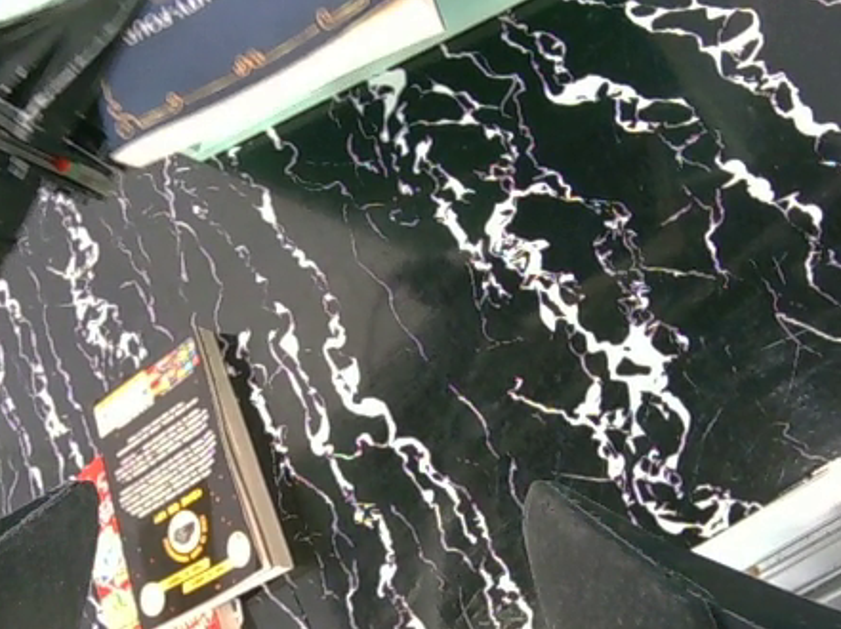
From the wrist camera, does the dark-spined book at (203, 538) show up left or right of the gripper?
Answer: left
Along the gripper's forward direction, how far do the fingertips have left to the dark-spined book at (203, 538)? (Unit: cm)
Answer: 18.7
